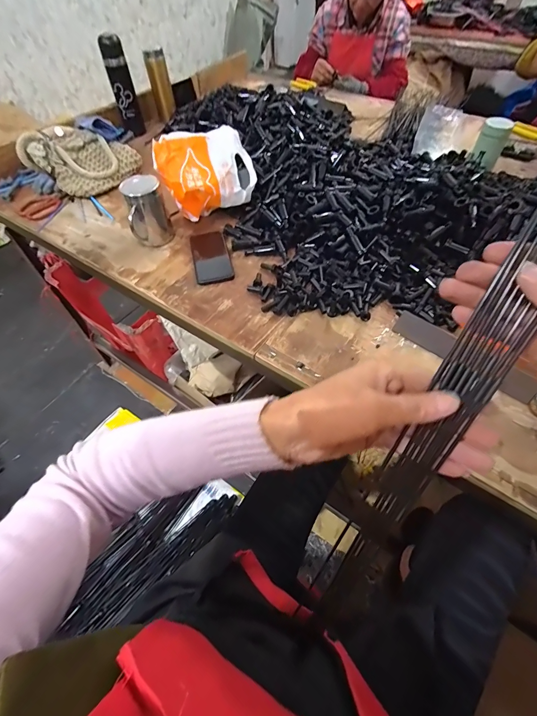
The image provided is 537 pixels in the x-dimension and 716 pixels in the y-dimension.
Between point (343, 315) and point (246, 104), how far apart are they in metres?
0.800

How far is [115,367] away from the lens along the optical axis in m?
1.427

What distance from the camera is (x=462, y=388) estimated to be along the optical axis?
0.778 ft

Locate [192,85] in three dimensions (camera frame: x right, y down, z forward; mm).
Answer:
(-268, -961, 1167)

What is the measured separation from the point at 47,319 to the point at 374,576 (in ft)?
5.302

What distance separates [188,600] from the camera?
1.445 feet

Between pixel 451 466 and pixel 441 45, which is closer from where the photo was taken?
pixel 451 466

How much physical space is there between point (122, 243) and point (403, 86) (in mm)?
1280

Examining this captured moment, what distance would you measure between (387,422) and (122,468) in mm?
231

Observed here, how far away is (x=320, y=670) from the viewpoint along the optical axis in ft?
1.141

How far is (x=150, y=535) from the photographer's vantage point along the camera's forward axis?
40.13 inches

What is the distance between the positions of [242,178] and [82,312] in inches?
30.00

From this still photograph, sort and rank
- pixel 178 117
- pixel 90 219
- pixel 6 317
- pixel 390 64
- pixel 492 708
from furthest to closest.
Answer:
pixel 6 317 > pixel 390 64 > pixel 178 117 > pixel 90 219 > pixel 492 708

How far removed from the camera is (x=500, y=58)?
64.03 inches

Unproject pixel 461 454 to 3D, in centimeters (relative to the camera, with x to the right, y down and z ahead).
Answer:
(14.2, 7.1, 24.3)

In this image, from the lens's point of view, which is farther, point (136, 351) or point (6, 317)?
point (6, 317)

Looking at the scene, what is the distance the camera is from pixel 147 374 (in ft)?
4.368

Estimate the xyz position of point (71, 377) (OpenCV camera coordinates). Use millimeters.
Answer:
(-819, 81, 1375)

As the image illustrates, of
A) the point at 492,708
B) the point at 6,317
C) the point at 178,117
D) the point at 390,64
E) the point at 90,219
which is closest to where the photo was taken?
the point at 492,708

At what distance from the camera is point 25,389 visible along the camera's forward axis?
1351mm

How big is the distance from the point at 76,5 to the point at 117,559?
2.846 meters

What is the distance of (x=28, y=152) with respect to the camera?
0.797 m
